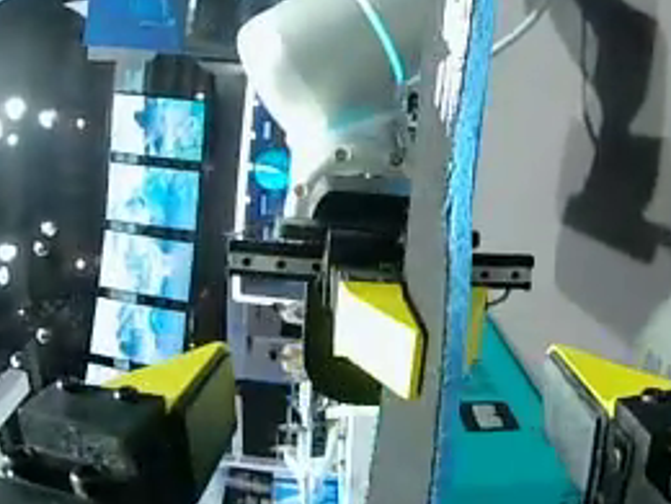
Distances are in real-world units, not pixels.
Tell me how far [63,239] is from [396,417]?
274.22 inches

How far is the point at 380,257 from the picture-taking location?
224 millimetres

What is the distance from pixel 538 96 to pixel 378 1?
1.125 ft

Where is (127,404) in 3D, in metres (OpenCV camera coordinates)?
(-0.036, 0.027, 0.086)

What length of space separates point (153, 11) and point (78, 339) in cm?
571.7

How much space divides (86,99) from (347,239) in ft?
22.175

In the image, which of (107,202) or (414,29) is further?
(107,202)

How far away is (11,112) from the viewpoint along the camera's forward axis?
4946 millimetres

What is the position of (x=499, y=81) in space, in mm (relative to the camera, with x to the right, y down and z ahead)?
(246, -255, 770)

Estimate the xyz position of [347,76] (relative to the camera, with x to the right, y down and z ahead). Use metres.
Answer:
(0.006, -0.118, 0.355)

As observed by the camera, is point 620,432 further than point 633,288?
No

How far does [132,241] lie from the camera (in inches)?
253.51

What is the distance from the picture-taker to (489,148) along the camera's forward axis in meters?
0.801

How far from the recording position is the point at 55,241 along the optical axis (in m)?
6.131

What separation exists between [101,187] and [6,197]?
4.482 ft

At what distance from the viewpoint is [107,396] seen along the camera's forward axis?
3.48 inches

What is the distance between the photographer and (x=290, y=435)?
5.998 metres

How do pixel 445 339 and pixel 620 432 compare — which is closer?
pixel 620 432

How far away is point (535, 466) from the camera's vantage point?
0.441 metres

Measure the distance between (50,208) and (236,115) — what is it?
2.548 m

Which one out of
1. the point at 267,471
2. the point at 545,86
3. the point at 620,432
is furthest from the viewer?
the point at 267,471

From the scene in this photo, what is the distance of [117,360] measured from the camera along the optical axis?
6.833m

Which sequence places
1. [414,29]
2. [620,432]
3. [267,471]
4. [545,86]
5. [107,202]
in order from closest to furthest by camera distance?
[620,432], [414,29], [545,86], [267,471], [107,202]
